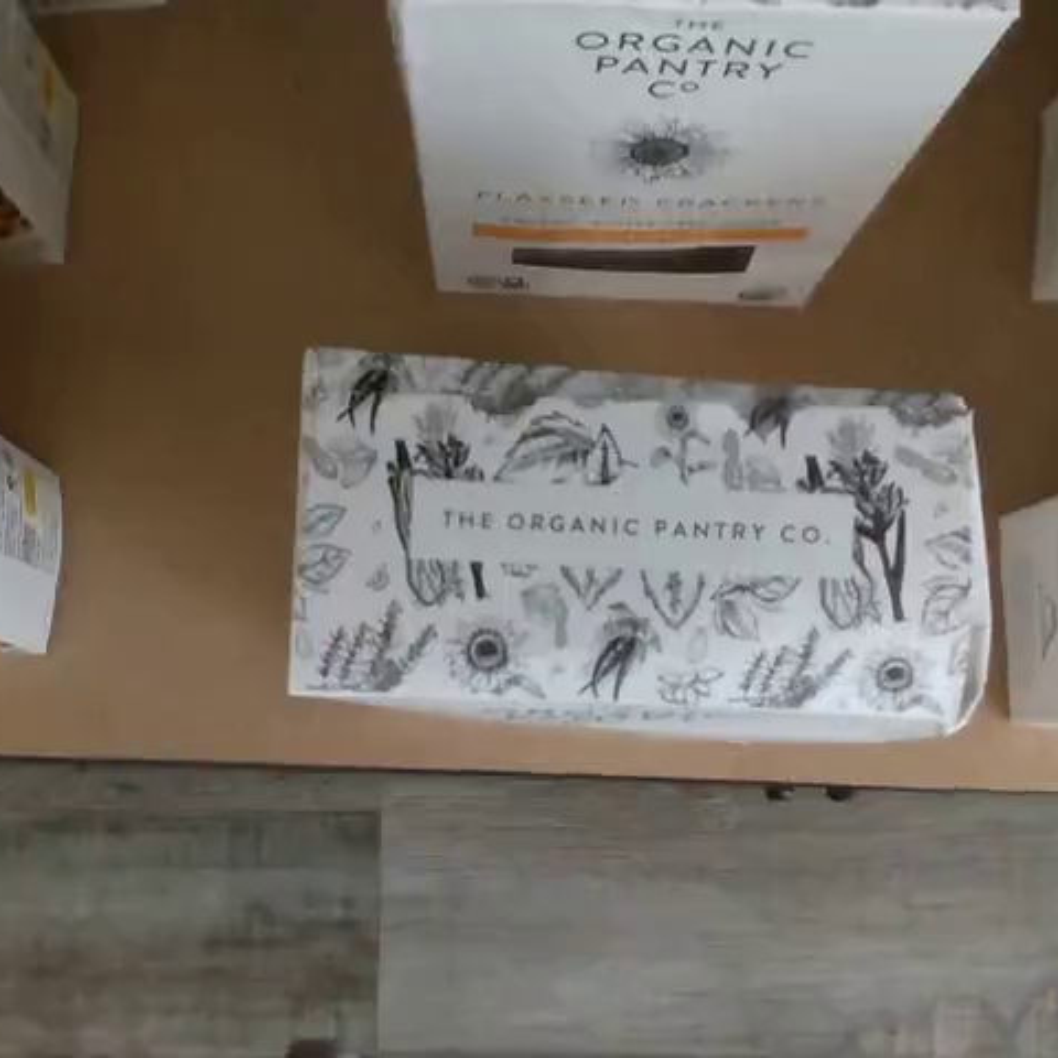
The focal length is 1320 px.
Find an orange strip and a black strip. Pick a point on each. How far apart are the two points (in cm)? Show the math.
Orange strip: at (516, 232), depth: about 37.0 cm
Black strip: at (693, 258), depth: about 38.9 cm
Offset in the image plane: about 5.3 cm
Depth offset = 38.9 - 37.0 = 1.9 cm
Total distance = sqrt(offset in the image plane^2 + depth offset^2) = sqrt(5.3^2 + 1.9^2) = 5.6 cm
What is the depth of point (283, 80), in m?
0.450
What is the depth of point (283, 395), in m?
0.431
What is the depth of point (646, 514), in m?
0.233
